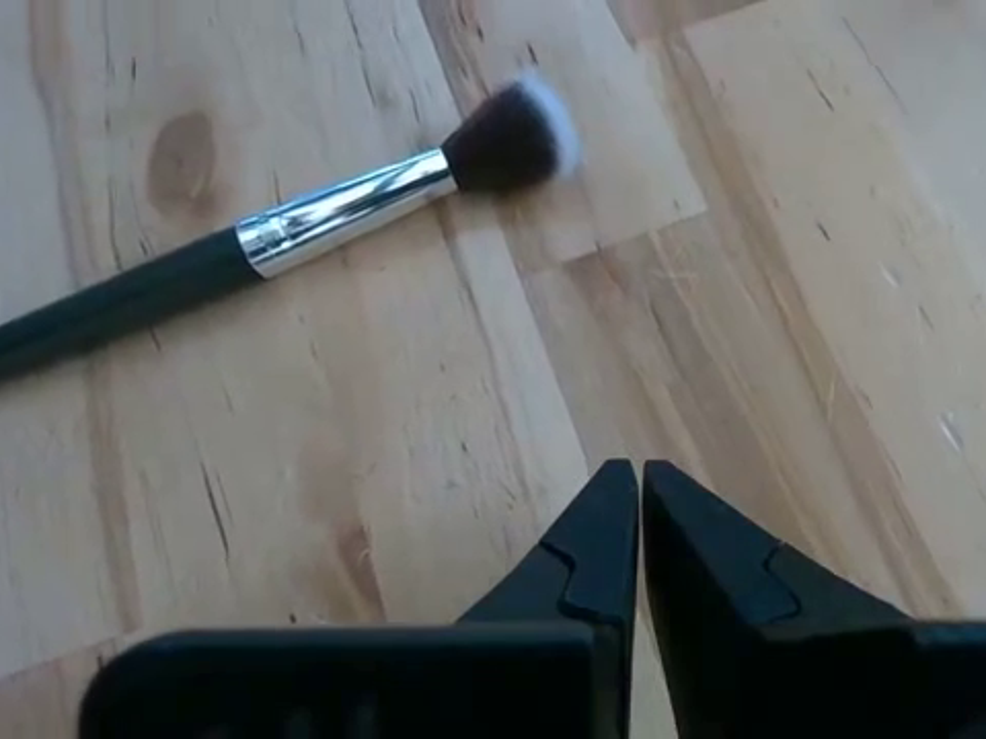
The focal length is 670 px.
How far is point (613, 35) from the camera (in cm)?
16.0
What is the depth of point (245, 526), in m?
0.12
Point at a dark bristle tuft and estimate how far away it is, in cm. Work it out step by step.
Pixel: (514, 146)
Opposite edges: (488, 102), (530, 186)
Size in the image = sqrt((530 - 488)**2 + (186 - 102)**2) = 94 px
Actual size ~ 1.9 cm
Distance from the camera = focal length * actual size / size in the image = 670 * 1.9 / 94 = 13.5 cm
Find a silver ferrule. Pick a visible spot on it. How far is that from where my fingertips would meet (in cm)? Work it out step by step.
Where the fingertips would meet: at (651, 485), depth ~ 10.9 cm
Silver ferrule: at (313, 224), depth ~ 13.8 cm
Forward = object depth - fingertip depth = 13.8 - 10.9 = 2.9 cm
Right of the fingertips ~ -6.8 cm
Down from the fingertips ~ -4.9 cm
Distance = sqrt(forward**2 + right**2 + down**2) = sqrt(2.9**2 + (-6.8)**2 + (-4.9)**2) = 8.9 cm
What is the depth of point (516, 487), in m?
0.12
